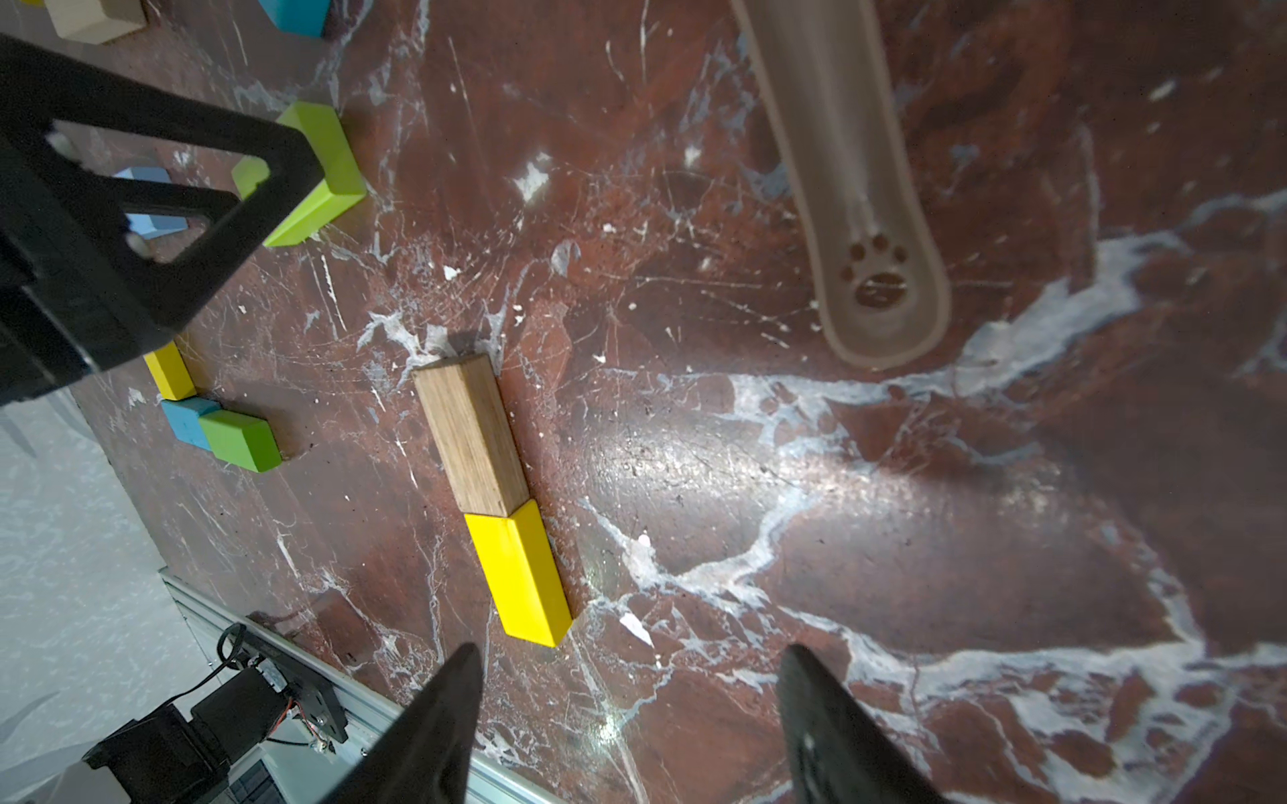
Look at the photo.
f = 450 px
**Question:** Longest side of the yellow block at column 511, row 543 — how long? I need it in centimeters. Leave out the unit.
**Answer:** 5.9

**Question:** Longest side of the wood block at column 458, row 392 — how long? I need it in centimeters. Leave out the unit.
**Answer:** 6.0

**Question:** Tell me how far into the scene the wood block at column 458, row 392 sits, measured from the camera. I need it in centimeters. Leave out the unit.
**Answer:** 16.7

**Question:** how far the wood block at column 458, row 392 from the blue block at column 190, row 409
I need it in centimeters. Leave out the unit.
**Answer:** 27.6

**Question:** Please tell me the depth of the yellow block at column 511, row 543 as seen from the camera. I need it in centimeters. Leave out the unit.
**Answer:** 18.3

